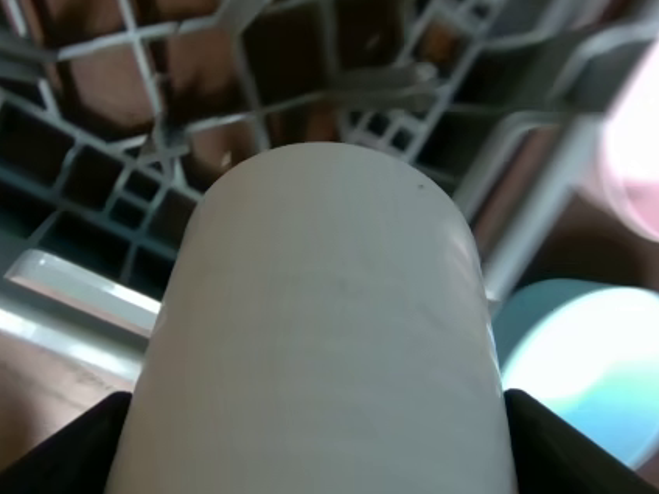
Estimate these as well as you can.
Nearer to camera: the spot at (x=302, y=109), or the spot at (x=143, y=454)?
The spot at (x=143, y=454)
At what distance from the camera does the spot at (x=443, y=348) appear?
0.079m
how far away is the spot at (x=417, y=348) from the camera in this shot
0.076m
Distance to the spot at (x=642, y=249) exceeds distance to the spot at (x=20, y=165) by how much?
0.112m
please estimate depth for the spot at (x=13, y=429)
0.230m
